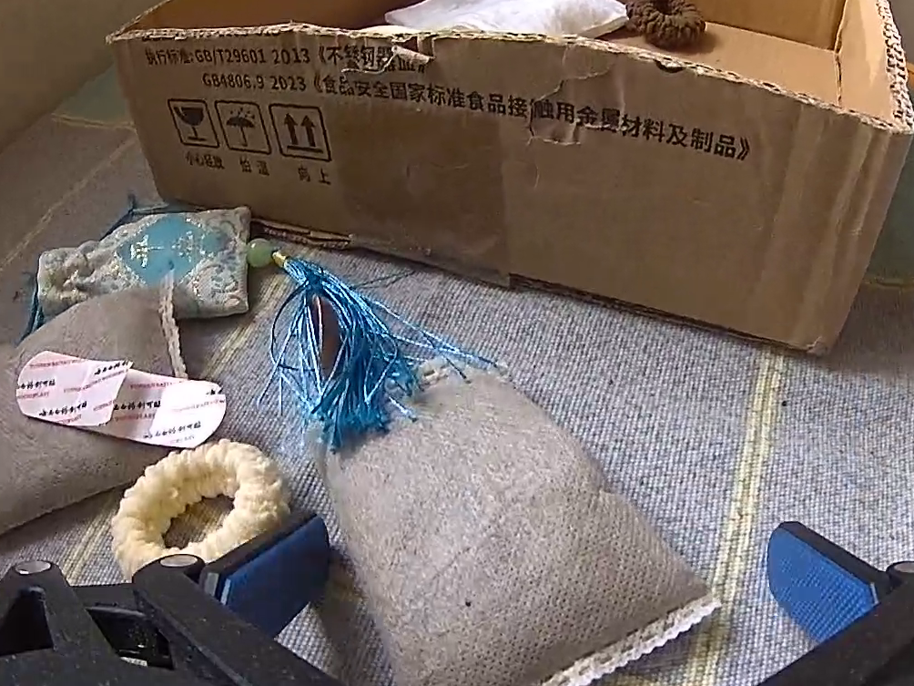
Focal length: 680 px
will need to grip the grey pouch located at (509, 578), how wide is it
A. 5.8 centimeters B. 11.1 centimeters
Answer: A
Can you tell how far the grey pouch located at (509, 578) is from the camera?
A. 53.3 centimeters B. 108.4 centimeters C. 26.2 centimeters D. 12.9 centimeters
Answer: D
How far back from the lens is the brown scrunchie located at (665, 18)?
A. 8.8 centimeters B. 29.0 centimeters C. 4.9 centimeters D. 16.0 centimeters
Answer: B
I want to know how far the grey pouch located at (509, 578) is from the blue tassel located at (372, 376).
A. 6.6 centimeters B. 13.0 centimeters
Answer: A
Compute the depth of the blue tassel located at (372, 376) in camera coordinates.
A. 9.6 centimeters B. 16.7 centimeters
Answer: B
